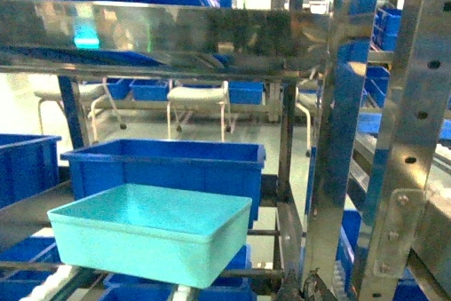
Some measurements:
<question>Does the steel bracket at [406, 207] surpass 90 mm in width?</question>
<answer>no</answer>
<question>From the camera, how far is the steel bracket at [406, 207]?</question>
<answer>40.5 cm</answer>
